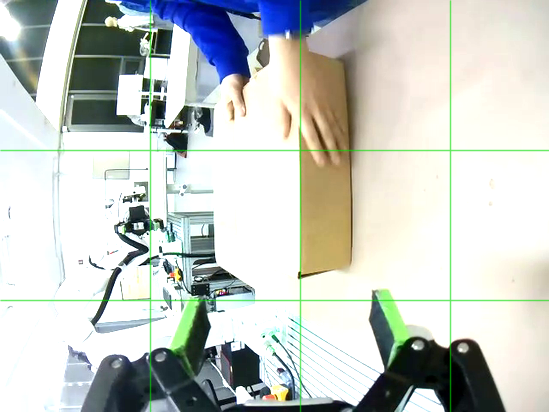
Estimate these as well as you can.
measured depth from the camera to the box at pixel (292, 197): 0.46 m.
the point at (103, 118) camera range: 4.94 m.
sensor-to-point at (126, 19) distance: 3.88 m.
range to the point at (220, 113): 1.04 m.
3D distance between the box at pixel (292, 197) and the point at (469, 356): 0.39 m.
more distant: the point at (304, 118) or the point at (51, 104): The point at (51, 104).
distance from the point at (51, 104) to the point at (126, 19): 2.03 m.
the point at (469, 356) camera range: 0.08 m.
